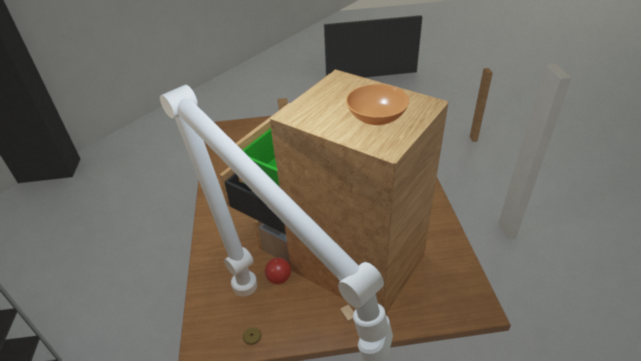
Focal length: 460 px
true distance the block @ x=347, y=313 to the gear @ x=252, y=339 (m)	0.3
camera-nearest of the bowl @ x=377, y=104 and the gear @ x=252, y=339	bowl
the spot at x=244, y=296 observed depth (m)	1.3
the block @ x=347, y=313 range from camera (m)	1.3
